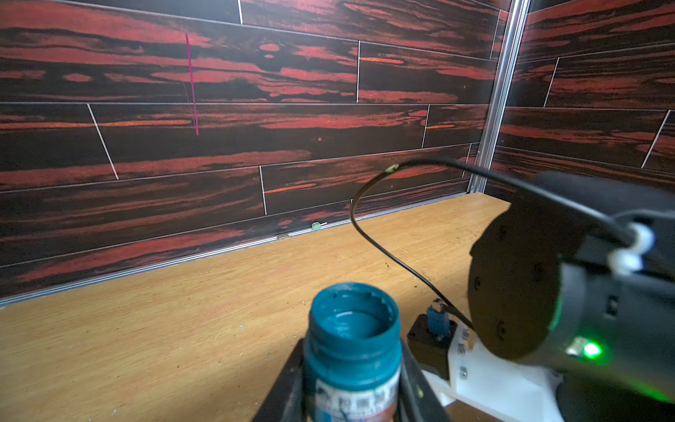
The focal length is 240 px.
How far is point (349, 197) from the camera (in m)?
0.620
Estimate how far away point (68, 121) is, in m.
0.334
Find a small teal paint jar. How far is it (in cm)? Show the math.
Pixel: (345, 399)
Endpoints: (303, 352), (401, 352)
Apparent span = 401 - 303 = 98 px
True span ≈ 2.9 cm
Depth = focal length * true span / apparent span = 240 * 2.9 / 98 = 7.1 cm
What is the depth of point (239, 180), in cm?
48.0
